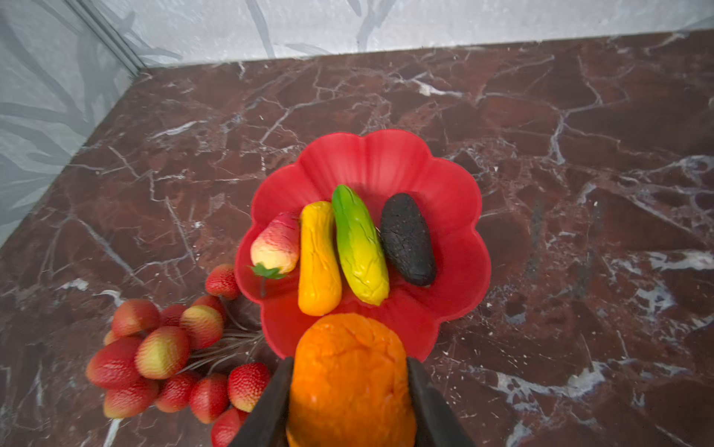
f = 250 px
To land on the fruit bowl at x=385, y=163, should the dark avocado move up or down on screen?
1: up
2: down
1: up
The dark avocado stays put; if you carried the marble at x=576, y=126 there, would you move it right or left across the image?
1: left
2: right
1: left
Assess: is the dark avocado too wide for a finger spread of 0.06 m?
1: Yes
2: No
2: No
